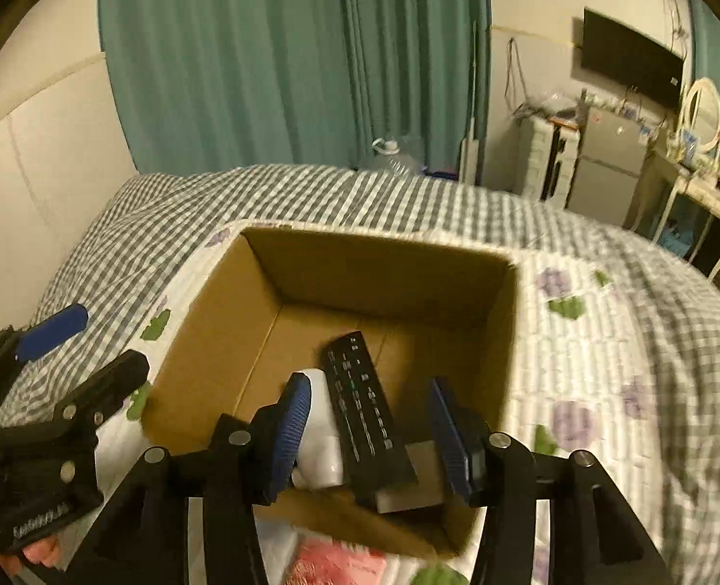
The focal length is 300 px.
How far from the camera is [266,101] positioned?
3.653 feet

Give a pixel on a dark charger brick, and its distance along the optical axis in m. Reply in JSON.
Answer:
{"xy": [409, 476], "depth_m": 0.172}

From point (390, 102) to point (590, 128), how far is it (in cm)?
130.6

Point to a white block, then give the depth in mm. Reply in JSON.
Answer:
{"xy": [320, 430], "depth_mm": 211}

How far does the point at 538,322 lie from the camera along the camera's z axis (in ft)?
0.862

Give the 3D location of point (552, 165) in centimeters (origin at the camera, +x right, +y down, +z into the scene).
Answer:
(97.9, -67.1, 121.6)

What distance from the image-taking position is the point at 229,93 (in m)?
0.946

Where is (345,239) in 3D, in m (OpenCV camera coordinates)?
(-0.011, -0.039, 0.218)

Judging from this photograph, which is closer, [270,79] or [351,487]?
[351,487]

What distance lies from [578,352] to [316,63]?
5.940 ft

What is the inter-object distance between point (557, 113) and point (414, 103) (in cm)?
96.9

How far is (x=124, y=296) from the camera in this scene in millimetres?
308

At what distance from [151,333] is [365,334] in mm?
246

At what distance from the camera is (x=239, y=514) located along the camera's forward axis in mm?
47

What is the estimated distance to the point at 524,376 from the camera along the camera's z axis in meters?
0.234

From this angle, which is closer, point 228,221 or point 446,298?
point 446,298

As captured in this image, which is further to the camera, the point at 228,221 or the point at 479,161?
the point at 479,161

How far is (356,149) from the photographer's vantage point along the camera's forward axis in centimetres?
205.7

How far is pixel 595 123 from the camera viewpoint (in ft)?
3.170
